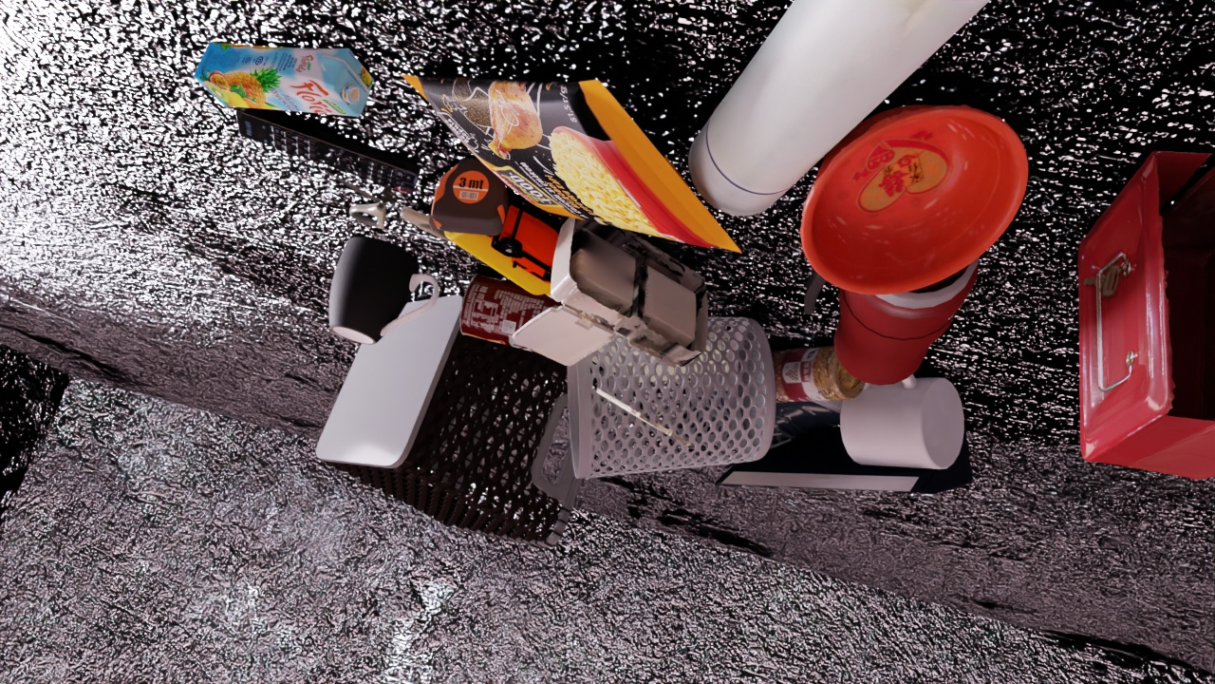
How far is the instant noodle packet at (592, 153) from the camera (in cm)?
58.7
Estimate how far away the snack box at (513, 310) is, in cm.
94.2
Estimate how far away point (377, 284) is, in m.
0.92
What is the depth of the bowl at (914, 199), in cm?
51.2
